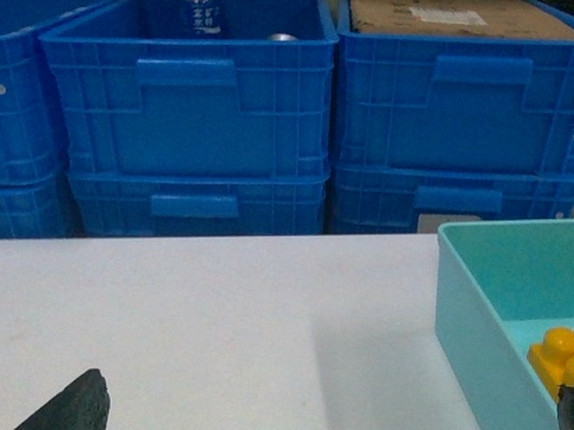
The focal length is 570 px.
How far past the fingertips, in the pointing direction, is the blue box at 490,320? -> Approx. 21.3 centimetres.
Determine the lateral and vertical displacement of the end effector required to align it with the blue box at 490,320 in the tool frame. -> Go 11.5 centimetres to the right and 14.9 centimetres down.
